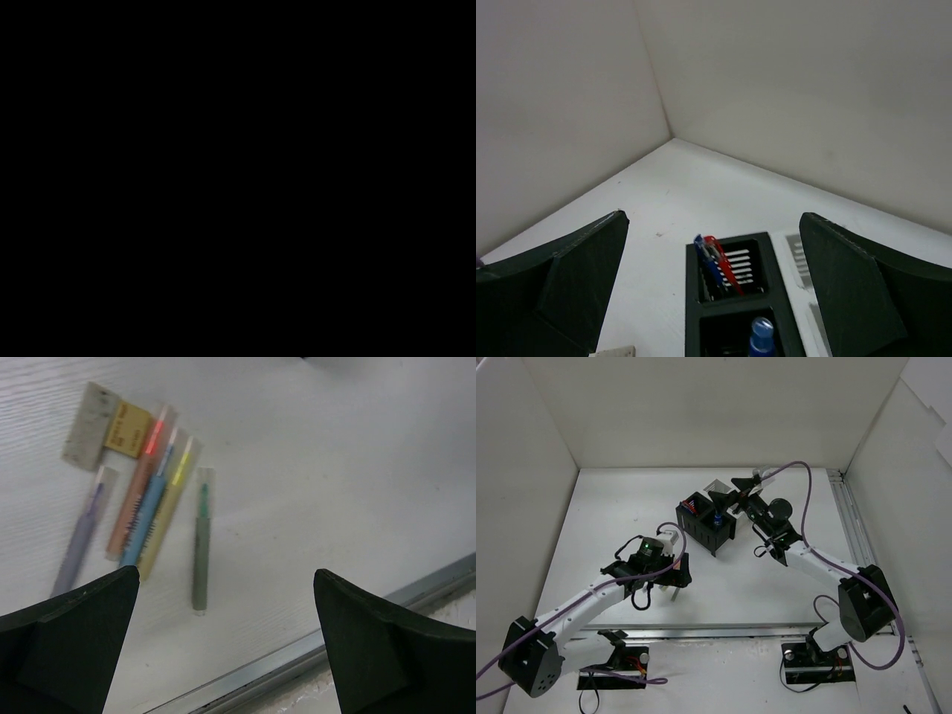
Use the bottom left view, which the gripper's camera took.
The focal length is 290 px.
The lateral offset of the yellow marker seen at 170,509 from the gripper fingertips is 43 millimetres to the left.
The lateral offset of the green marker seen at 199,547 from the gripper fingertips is 23 millimetres to the left.
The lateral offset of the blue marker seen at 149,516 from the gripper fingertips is 57 millimetres to the left.
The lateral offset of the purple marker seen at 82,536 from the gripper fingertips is 101 millimetres to the left.
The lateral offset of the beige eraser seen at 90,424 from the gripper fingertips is 89 millimetres to the left.
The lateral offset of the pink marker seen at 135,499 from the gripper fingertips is 65 millimetres to the left.
